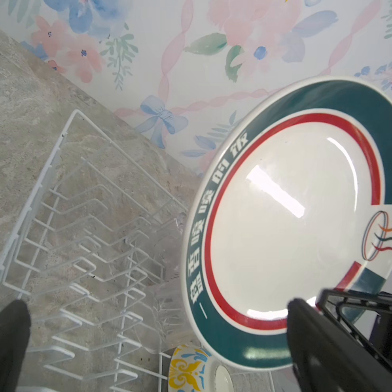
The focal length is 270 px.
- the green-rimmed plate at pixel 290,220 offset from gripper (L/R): right by 4.0 inches
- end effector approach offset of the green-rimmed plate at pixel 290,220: 3.9 inches
